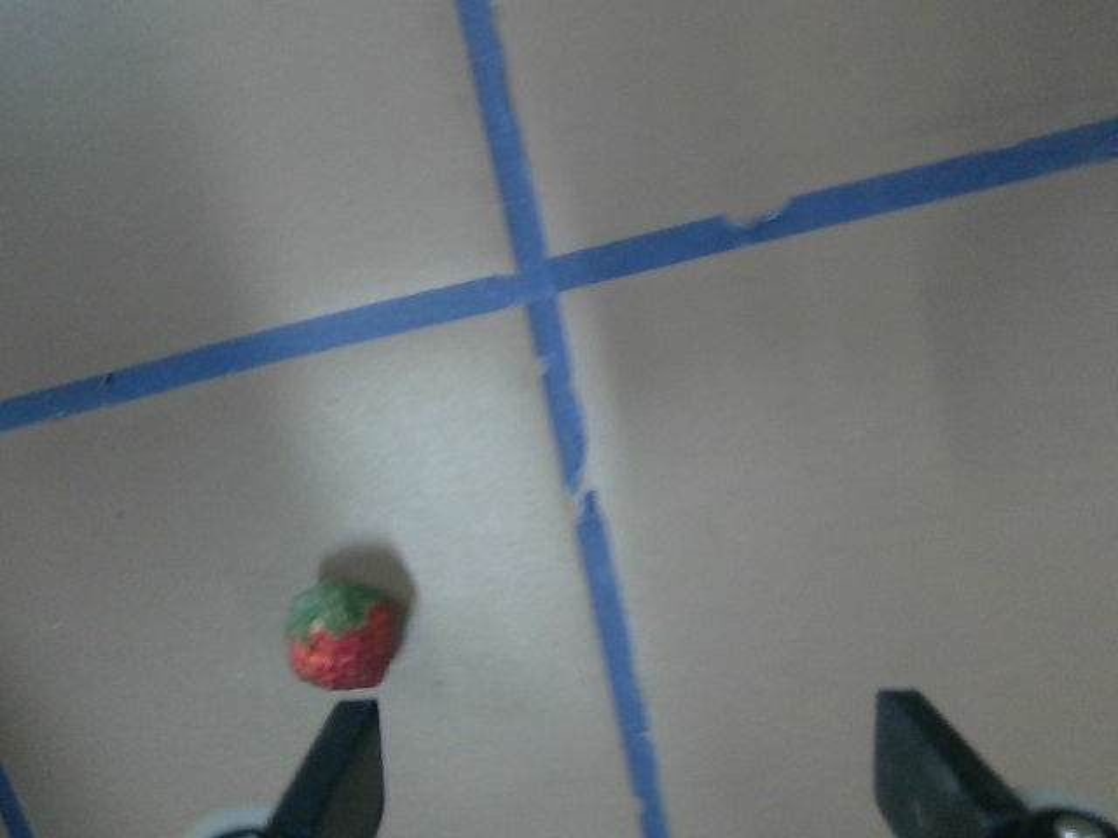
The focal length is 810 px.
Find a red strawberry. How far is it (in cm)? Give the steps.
Position in the image: (339, 624)
Edges: (287, 635), (393, 635)
Size in the image = 393 - 287 = 106 px
True size ≈ 3.2 cm
Depth = focal length * true size / size in the image = 810 * 3.2 / 106 = 24.5 cm
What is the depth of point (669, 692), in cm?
25.8
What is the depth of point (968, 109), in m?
0.205
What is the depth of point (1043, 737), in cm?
24.9
